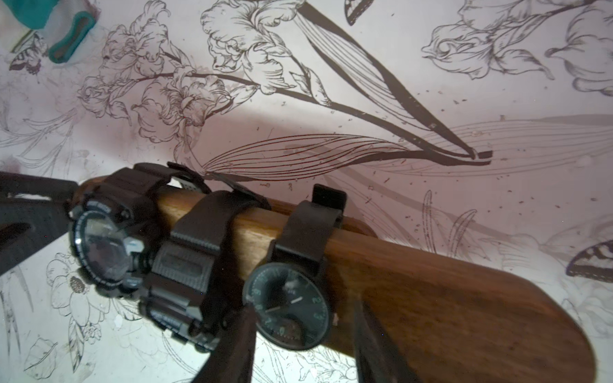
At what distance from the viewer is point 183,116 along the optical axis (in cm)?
22.5

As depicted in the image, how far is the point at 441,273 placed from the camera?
91 millimetres

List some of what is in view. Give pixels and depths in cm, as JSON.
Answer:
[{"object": "round-dial watch", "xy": [289, 309], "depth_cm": 9.8}, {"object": "stand", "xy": [444, 303], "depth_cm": 8.9}]

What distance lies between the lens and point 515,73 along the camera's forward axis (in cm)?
16.0

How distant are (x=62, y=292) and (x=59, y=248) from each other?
4.4cm

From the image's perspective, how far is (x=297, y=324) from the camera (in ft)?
0.33

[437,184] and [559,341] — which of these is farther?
[437,184]

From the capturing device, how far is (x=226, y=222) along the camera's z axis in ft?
0.35

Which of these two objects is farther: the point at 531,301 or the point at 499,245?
the point at 499,245

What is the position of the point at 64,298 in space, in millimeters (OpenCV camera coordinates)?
(-265, 109, 253)

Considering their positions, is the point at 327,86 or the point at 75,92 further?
the point at 75,92

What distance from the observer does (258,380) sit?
196 millimetres

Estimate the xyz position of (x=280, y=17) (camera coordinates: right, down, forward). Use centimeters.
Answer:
(-2.3, -14.7, 20.5)

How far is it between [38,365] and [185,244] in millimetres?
326

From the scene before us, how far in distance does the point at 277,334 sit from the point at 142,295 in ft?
0.20

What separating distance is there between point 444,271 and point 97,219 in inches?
6.25

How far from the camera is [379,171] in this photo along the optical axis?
0.18 meters

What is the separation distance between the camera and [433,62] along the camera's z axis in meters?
0.17
